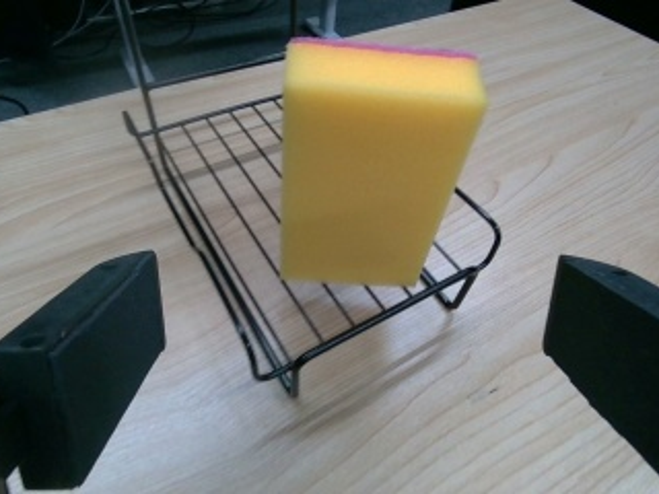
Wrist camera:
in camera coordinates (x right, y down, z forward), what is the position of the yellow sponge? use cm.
(2.6, -4.8, 14.9)

